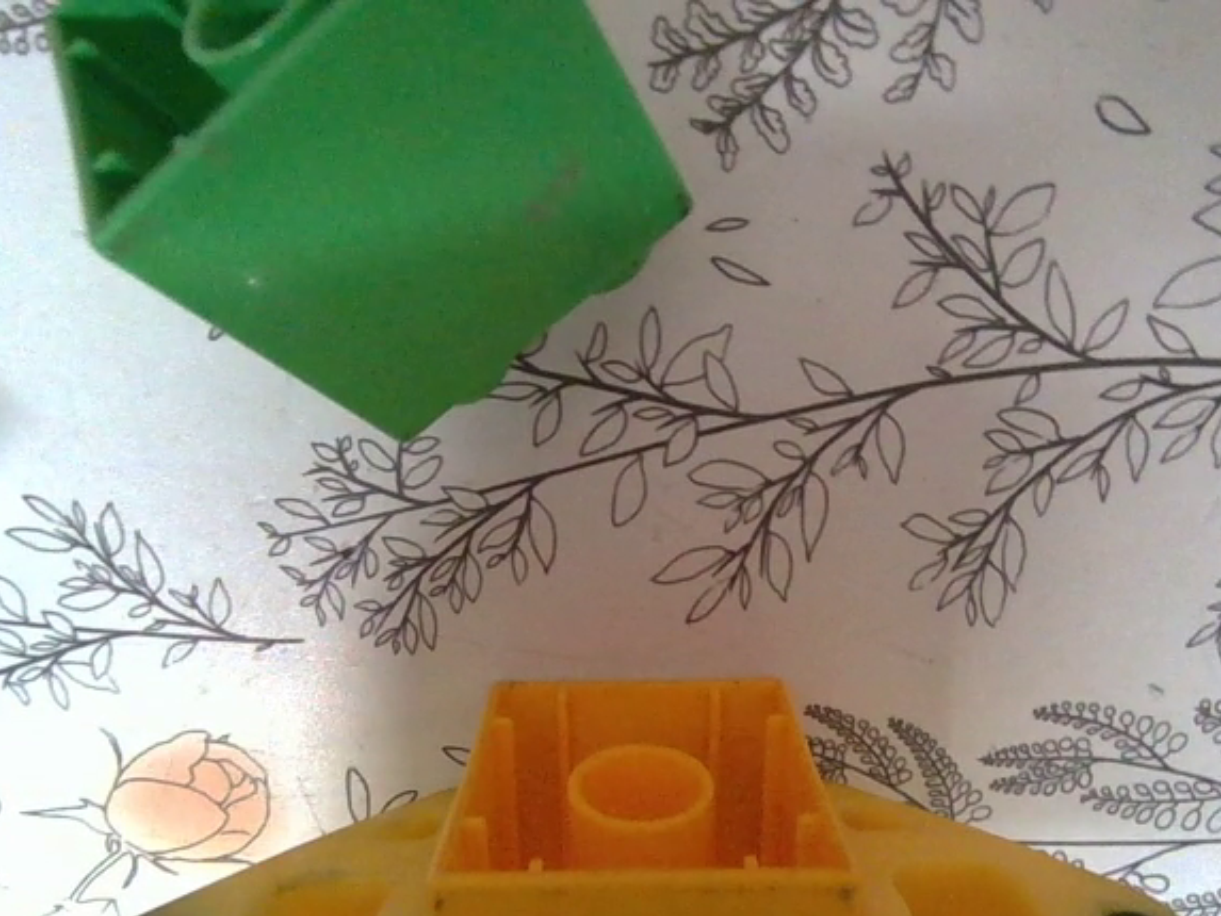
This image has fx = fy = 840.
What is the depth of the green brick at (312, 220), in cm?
5.7
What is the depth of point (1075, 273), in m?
0.079
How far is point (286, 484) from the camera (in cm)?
8.3
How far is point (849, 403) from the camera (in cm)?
8.2
